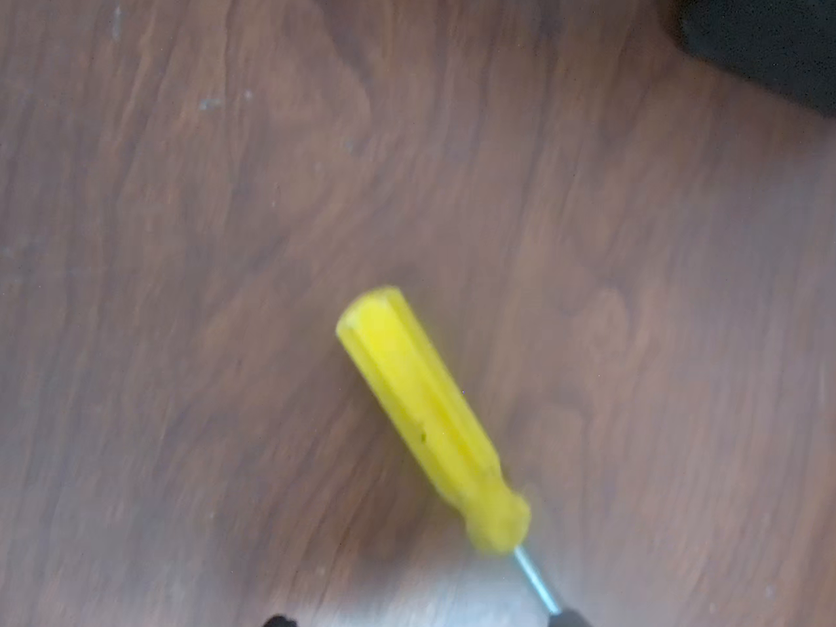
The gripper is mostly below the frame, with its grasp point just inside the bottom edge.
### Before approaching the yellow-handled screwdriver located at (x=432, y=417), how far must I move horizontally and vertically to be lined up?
right: 1 mm; up: 32 mm

